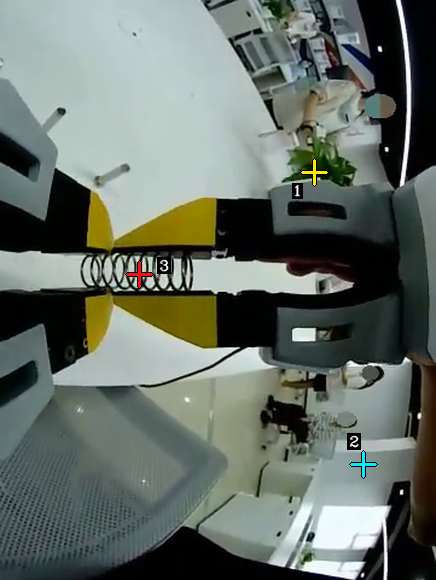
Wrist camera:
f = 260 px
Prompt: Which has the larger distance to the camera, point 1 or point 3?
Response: Point 1

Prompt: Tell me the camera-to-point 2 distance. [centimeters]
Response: 312.0 centimeters

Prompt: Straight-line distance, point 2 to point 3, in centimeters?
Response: 501.0 centimeters

